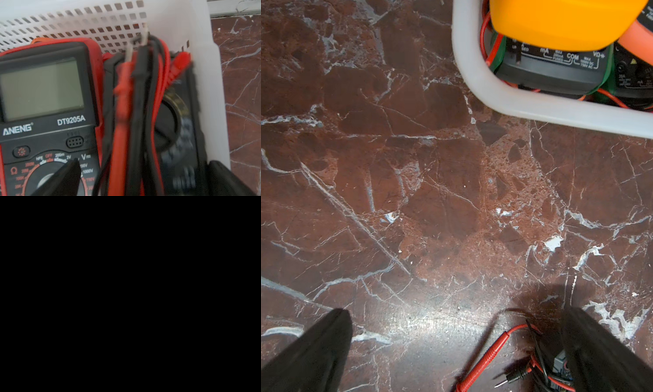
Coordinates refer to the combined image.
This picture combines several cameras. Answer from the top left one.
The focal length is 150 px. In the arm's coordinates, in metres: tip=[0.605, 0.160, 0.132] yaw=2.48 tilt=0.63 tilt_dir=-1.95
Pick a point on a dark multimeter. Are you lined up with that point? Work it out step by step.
Dark multimeter: pixel (177, 127)
Spot straight below the gripper: (159, 132)
Offset right in the image ≈ 0.023 m
Offset up in the image ≈ 0.023 m
Image right, in the arm's axes = (cos(yaw), sin(yaw)) = (cos(2.48), sin(2.48)) = (-0.789, 0.614)
Image up, in the arm's axes = (-sin(yaw), cos(yaw)) = (-0.614, -0.789)
Move = offset right × image right + offset up × image up = 0.023 × (-0.789, 0.614) + 0.023 × (-0.614, -0.789) = (-0.032, -0.004) m
New position = tip + move = (0.605, 0.160) + (-0.032, -0.004) = (0.573, 0.156) m
Length of the move = √((-0.032)² + (-0.004)²) = 0.032 m
Lined up (within 0.02 m)? 0.032 ≥ 0.02, so no
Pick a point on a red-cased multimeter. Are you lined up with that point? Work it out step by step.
Red-cased multimeter: pixel (39, 109)
Spot straight below the gripper: (159, 132)
Offset right in the image ≈ -0.077 m
Offset up in the image ≈ 0.032 m
Image right, in the arm's axes = (cos(yaw), sin(yaw)) = (cos(2.48), sin(2.48)) = (-0.789, 0.614)
Image up, in the arm's axes = (-sin(yaw), cos(yaw)) = (-0.614, -0.789)
Move = offset right × image right + offset up × image up = -0.077 × (-0.789, 0.614) + 0.032 × (-0.614, -0.789) = (0.041, -0.073) m
New position = tip + move = (0.605, 0.160) + (0.041, -0.073) = (0.646, 0.087) m
Length of the move = √(0.041² + (-0.073)²) = 0.084 m
Lined up (within 0.02 m)? 0.084 ≥ 0.02, so no
